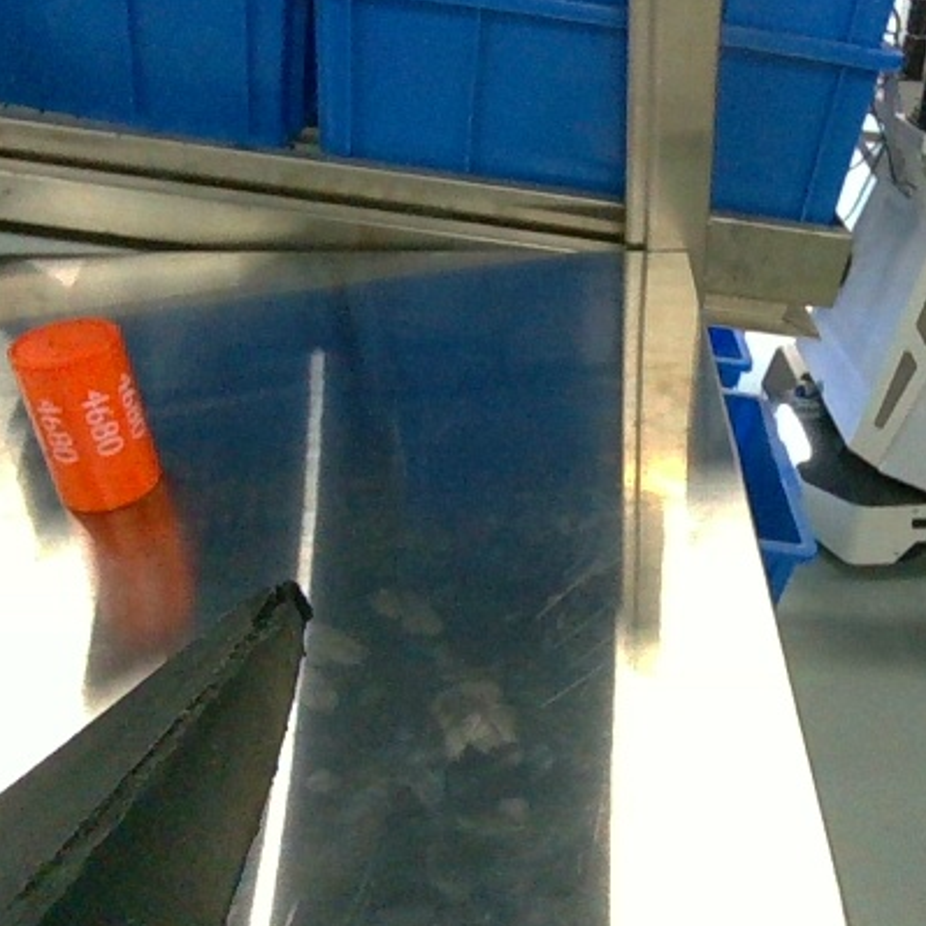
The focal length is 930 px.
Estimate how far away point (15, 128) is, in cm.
75.2
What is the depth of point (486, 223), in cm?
77.7
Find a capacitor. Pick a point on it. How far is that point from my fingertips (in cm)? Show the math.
Where the fingertips would meet: at (669, 611), depth ≈ 10.1 cm
Capacitor: at (87, 416), depth ≈ 42.5 cm
Forward = object depth − fingertip depth = 42.5 − 10.1 = 32.4 cm
Right of the fingertips ≈ -23.8 cm
Down from the fingertips ≈ -1.6 cm
Straight-line distance = √(forward² + right² + down²) = √(32.4² + (-23.8)² + (-1.6)²) = 40.2 cm
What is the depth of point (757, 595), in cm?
40.8
